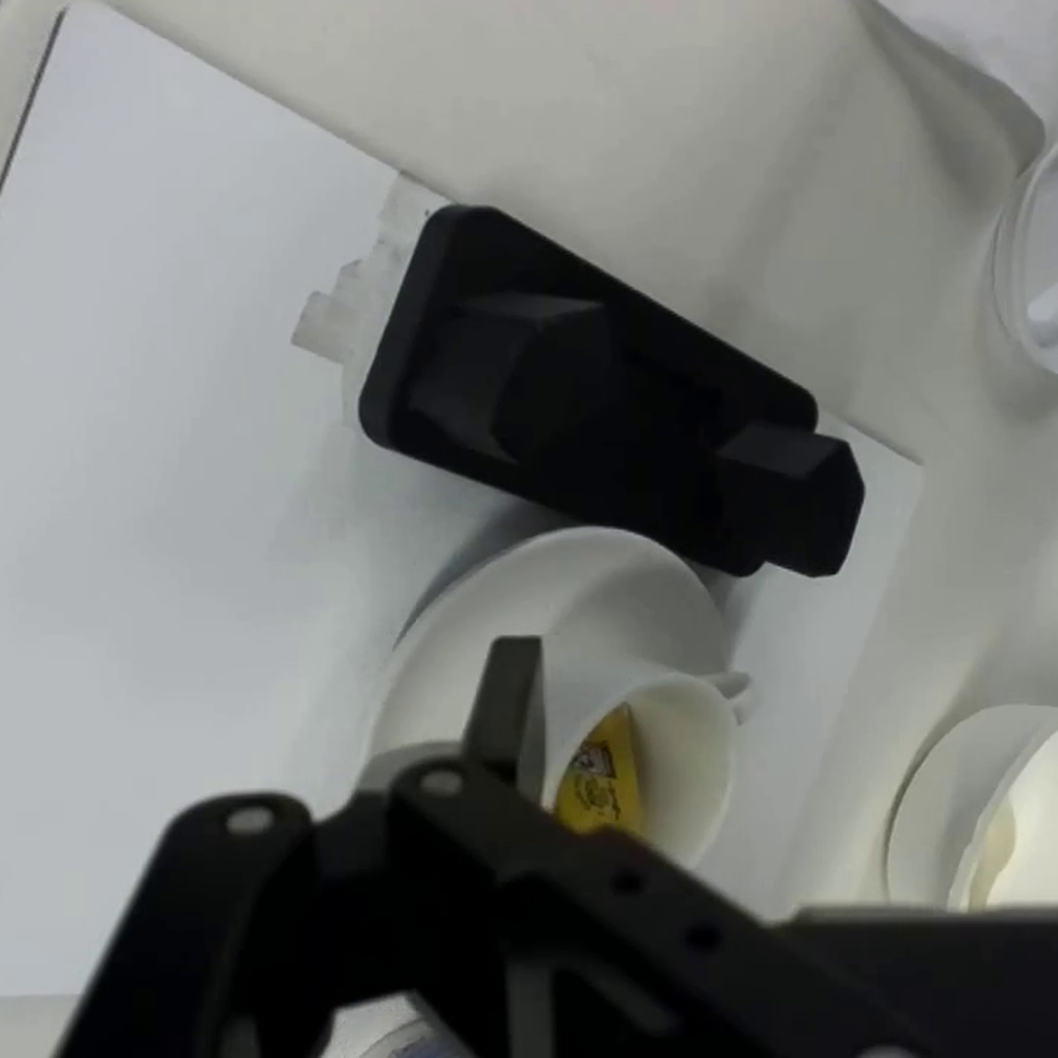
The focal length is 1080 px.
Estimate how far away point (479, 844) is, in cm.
10.3
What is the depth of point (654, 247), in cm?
30.2
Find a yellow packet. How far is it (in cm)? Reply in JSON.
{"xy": [600, 772], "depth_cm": 27.9}
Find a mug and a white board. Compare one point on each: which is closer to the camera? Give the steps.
Mug: pixel (692, 763), depth ≈ 28.3 cm
White board: pixel (100, 560), depth ≈ 22.7 cm
Depths: 22.7 < 28.3
Closer to the camera: white board
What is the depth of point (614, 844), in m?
0.097
